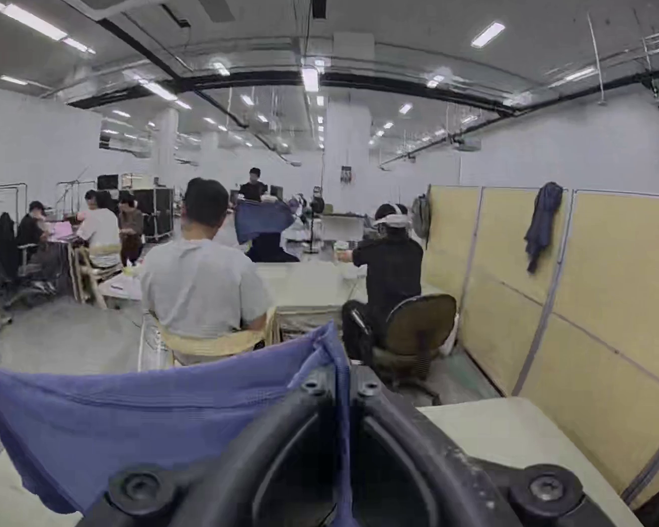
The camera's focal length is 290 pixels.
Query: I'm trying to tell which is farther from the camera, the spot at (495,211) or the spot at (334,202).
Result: The spot at (334,202).
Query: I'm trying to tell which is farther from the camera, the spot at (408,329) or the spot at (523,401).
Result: The spot at (408,329).
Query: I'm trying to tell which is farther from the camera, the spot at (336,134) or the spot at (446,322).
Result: The spot at (336,134).
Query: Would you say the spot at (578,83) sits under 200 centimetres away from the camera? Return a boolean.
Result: False
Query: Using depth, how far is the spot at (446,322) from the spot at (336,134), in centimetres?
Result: About 557 centimetres.
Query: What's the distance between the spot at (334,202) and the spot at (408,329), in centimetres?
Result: About 517 centimetres.
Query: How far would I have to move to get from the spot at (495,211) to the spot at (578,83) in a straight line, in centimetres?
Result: About 577 centimetres.
